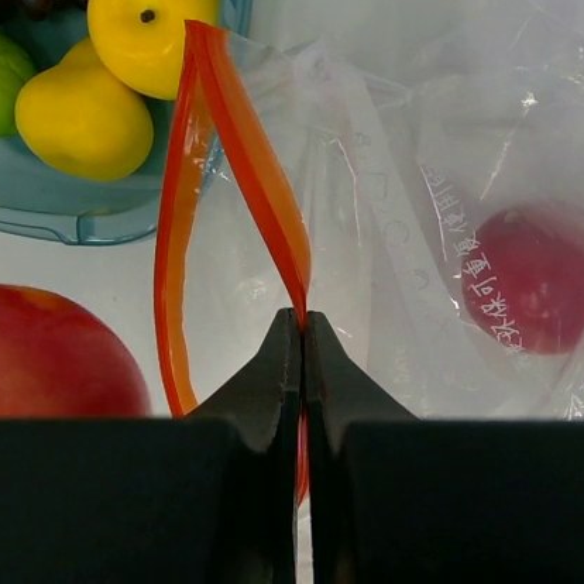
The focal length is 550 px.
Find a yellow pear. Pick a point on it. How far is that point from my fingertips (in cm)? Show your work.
Where the fingertips would meet: at (302, 323), depth ≈ 14.9 cm
Yellow pear: at (82, 119), depth ≈ 30.5 cm
Ahead = object depth − fingertip depth = 30.5 − 14.9 = 15.6 cm
Right of the fingertips ≈ -12.4 cm
Down from the fingertips ≈ -9.3 cm
Straight-line distance = √(ahead² + right² + down²) = √(15.6² + (-12.4)² + (-9.3)²) = 22.0 cm
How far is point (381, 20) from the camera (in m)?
0.324
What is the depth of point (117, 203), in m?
0.341
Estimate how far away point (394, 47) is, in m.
0.324
